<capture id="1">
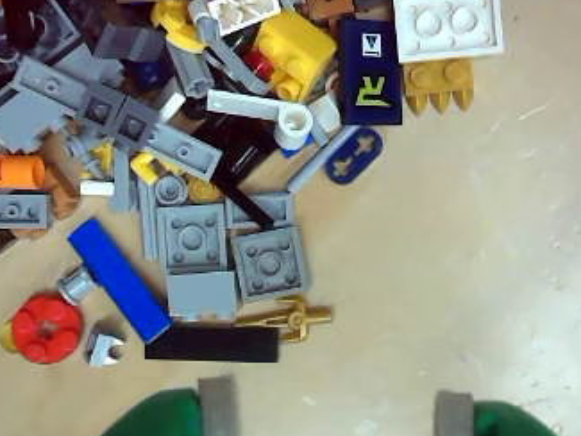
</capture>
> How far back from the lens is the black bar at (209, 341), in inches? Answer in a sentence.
The depth at the black bar at (209, 341) is 5.6 in.
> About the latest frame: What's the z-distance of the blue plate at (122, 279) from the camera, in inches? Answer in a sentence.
The camera's distance to the blue plate at (122, 279) comes out to 5.6 in.
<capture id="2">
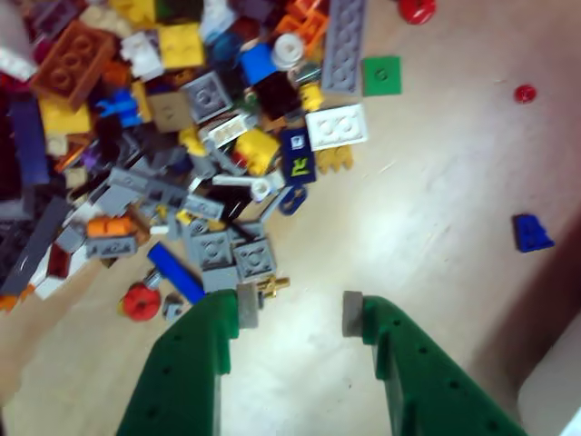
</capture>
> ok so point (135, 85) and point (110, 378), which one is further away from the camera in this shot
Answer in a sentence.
Comparing point (135, 85) with point (110, 378), the object at greater depth is point (110, 378).
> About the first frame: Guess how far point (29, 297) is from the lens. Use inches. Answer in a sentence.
Judging by eye, point (29, 297) is 5.8 in from the camera.
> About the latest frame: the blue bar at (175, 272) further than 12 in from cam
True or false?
False
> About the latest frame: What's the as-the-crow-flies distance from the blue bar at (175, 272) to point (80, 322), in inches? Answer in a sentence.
The actual distance between the blue bar at (175, 272) and point (80, 322) is close to 1.9 in.
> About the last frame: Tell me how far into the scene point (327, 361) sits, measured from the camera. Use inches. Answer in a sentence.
In camera coordinates, point (327, 361) has a depth of 5.8 in.
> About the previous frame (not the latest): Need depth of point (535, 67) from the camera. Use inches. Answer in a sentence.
The camera's distance to point (535, 67) comes out to 5.9 in.
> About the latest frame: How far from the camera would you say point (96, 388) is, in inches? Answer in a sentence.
The camera sees point (96, 388) at a depth of 5.4 in.
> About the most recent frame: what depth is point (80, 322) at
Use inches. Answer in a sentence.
The distance from the camera to point (80, 322) is 5.3 in.
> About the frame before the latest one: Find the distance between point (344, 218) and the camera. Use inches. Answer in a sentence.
The camera's distance to point (344, 218) comes out to 5.8 in.
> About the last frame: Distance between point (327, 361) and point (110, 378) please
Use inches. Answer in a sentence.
The 3D distance between point (327, 361) and point (110, 378) comes to 3.8 in.
